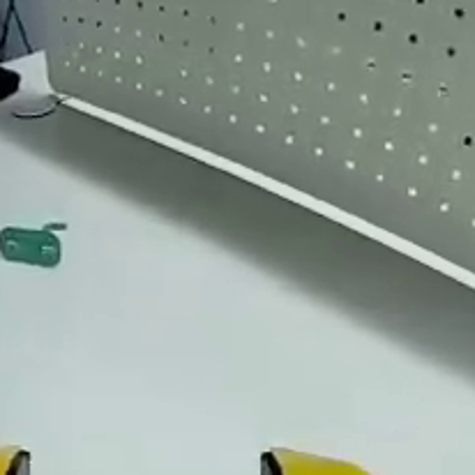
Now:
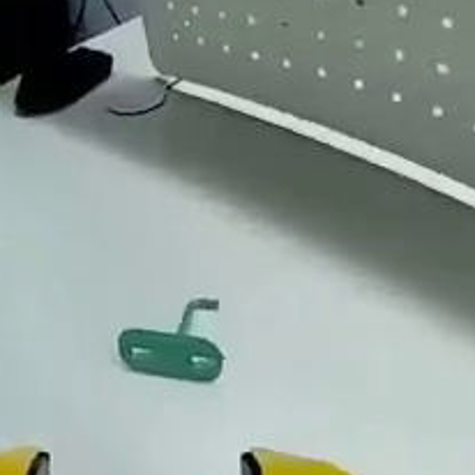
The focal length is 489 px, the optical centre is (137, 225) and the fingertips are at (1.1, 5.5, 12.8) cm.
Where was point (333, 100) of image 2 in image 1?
[185, 119]
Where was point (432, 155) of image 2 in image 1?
[267, 165]
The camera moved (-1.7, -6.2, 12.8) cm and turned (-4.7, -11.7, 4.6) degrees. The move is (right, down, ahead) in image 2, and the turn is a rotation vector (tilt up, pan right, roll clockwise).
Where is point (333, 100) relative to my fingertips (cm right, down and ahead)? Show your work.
Same point in image 1: (185, 119)
Lens distortion: too large to triangulate
Estimated depth ≈ 27.9 cm
Right of the camera ≈ 12.1 cm
Down from the camera ≈ -7.8 cm
Offset = (right, down, depth) - fingertips = (12.1, -7.8, 27.9) - (1.1, 5.5, 12.8) = (11.0, -13.3, 15.1) cm
If I closed now, would that point be between the fingertips? no
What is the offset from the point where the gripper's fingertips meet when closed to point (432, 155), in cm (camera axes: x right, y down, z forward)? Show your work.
Same point in image 1: (267, 165)
Lens distortion: too large to triangulate
Estimated depth ≈ 24.2 cm
Right of the camera ≈ 16.9 cm
Down from the camera ≈ -4.0 cm
Offset = (right, down, depth) - fingertips = (16.9, -4.0, 24.2) - (1.1, 5.5, 12.8) = (15.8, -9.5, 11.4) cm
If I closed now, would that point be between the fingertips? no
